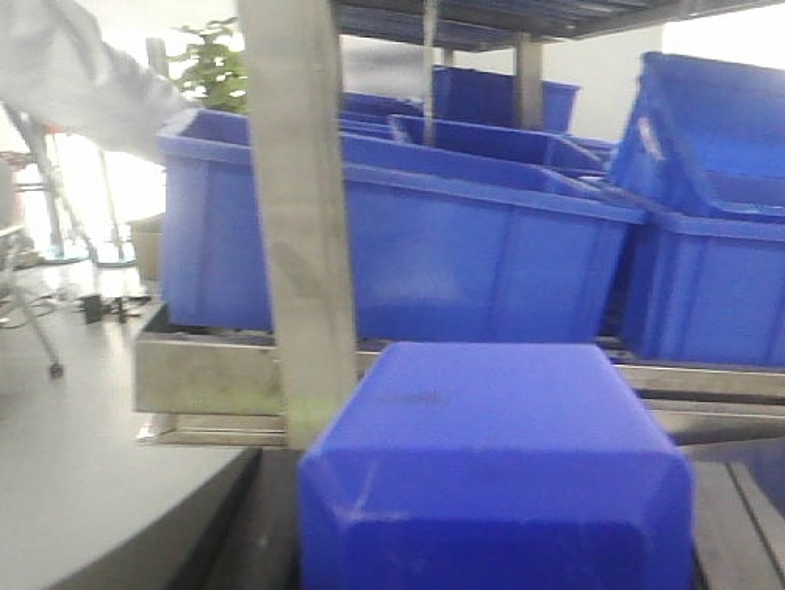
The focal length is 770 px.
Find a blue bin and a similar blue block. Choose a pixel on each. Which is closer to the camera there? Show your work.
Blue bin: at (476, 249), depth ≈ 75.3 cm
Similar blue block: at (496, 504), depth ≈ 7.8 cm
Compare the depths: 7.8 < 75.3
Answer: similar blue block
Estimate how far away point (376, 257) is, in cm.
73.3
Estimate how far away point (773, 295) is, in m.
0.775
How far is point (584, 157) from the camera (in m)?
1.127
